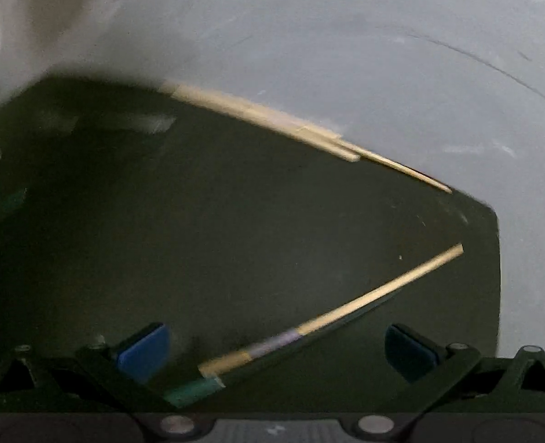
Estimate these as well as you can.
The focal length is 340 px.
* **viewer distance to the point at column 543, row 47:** 19.6 centimetres
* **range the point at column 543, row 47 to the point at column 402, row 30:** 13.4 centimetres
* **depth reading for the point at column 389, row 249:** 27.3 centimetres
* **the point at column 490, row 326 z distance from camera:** 23.1 centimetres
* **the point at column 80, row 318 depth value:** 20.6 centimetres
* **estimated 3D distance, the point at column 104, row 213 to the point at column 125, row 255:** 5.1 centimetres
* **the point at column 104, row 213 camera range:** 26.6 centimetres
